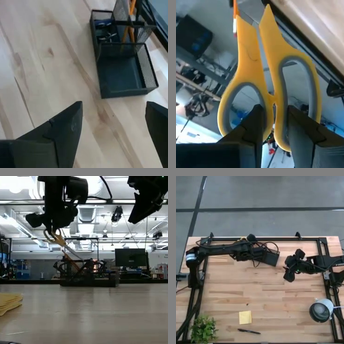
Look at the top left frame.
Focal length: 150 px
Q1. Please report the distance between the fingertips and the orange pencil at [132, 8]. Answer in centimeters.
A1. 27.3

